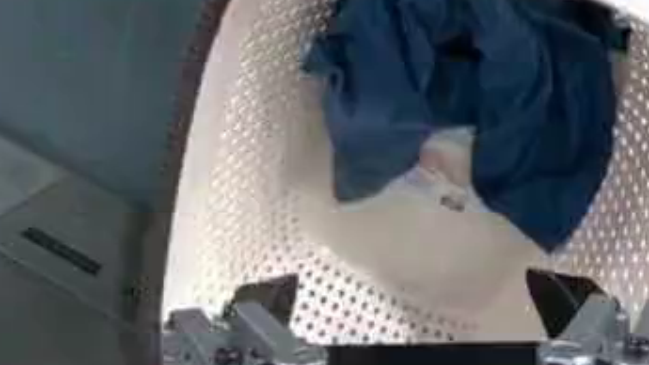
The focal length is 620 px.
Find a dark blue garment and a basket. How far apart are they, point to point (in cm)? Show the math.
Dark blue garment: at (474, 74), depth ≈ 42.9 cm
Basket: at (260, 128), depth ≈ 41.1 cm
Gap in the image plane ≈ 14.9 cm
Depth gap = 42.9 − 41.1 = 1.8 cm
Total distance = √(gap in the image plane² + depth gap²) = √(14.9² + 1.8²) = 15.0 cm
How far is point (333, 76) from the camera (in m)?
0.403
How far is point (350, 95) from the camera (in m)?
0.387
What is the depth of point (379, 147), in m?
0.481
